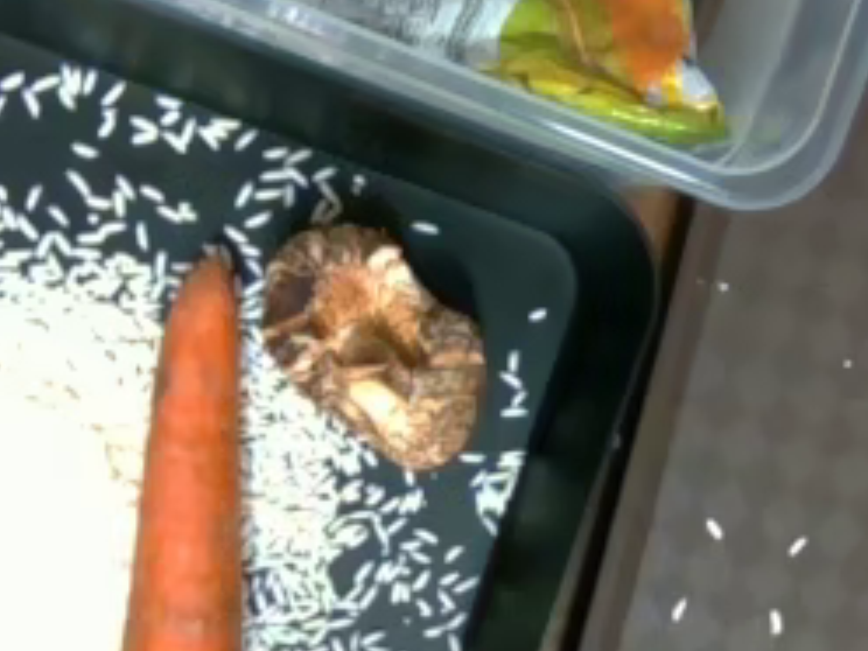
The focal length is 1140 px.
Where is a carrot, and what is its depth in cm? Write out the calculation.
Position in the image: (187, 586)
Edges: (137, 542), (238, 550)
Apparent size = sqrt((238 - 137)^2 + (550 - 542)^2) = 101 px
Physical size ≈ 2.3 cm
Distance = focal length * physical size / apparent size = 1140 * 2.3 / 101 = 26.0 cm
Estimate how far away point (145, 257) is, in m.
0.28
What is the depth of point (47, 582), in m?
0.28
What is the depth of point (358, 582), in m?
0.29
